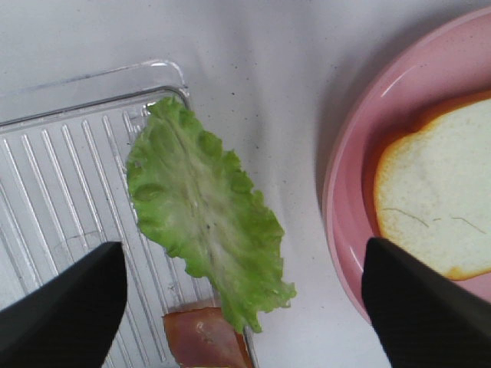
Q: If something struck the plate at (447, 65) on its left as seen in the photo, would the plate at (447, 65) move toward the middle or the edge of the frame?
A: The edge
Q: Were the plate at (447, 65) exchanged with an item placed at the very middle of the picture, in which direction, right or left, would the plate at (447, 65) be carried?
A: Left
